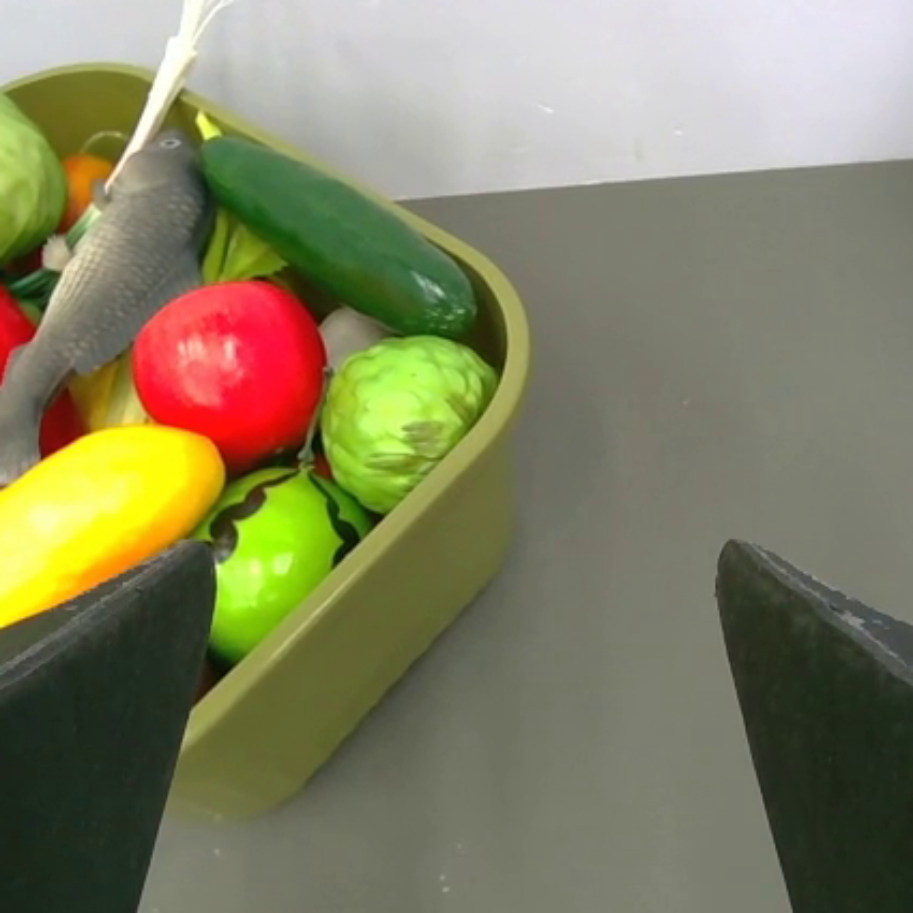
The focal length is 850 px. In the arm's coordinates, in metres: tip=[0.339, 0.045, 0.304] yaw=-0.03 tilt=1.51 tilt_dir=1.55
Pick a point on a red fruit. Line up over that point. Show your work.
Red fruit: at (230, 359)
Where the gripper would land: (545, 860)
Gap right in the image ≈ -0.103 m
Gap up in the image ≈ 0.143 m
Image right, in the arm's axes = (cos(yaw), sin(yaw)) = (cos(-0.03), sin(-0.03)) = (1.000, -0.030)
Image up, in the arm's axes = (-sin(yaw), cos(yaw)) = (0.030, 1.000)
Move = gap right * image right + gap up * image up = -0.103 * (1.000, -0.030) + 0.143 * (0.030, 1.000) = (-0.099, 0.146) m
New position = tip + move = (0.339, 0.045) + (-0.099, 0.146) = (0.240, 0.191) m
Length of the move = sqrt((-0.099)^2 + 0.146^2) = 0.176 m
Lined up before moving (within 0.02 m)? 0.176 >= 0.02, so no
